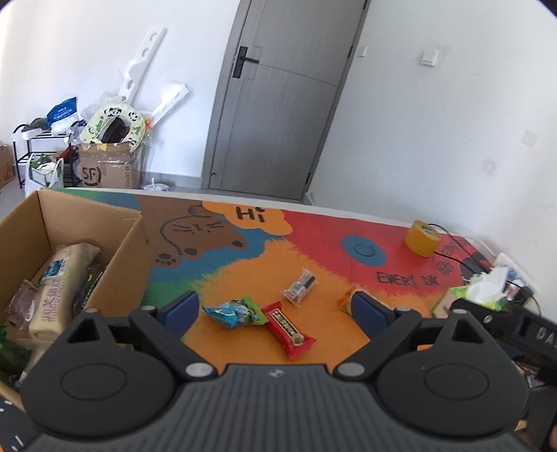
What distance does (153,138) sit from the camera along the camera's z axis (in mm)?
1594

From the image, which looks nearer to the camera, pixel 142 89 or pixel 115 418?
pixel 115 418

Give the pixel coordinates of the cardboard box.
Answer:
[115,243]

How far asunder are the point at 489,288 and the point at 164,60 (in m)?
1.879

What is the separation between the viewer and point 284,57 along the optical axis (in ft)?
4.743

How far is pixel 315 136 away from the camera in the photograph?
185.1 cm

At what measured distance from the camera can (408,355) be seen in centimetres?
6.0

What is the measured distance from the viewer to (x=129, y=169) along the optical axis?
54.88 inches

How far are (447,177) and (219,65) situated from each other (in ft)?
4.813

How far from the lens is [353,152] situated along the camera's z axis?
1.494 metres

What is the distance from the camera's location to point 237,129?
1.706 metres

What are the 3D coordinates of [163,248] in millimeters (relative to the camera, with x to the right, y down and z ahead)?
(-152, 22, 332)

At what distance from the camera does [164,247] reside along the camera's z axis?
0.334 m

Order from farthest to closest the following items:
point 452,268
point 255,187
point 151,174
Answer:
1. point 255,187
2. point 151,174
3. point 452,268

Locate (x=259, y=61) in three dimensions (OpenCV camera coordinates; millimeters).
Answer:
(-104, -1133, 1439)

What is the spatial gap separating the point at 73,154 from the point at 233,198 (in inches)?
65.05

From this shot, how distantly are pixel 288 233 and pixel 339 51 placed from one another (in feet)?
5.584

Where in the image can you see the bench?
(244, 351)

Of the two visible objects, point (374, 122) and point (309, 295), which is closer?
point (309, 295)
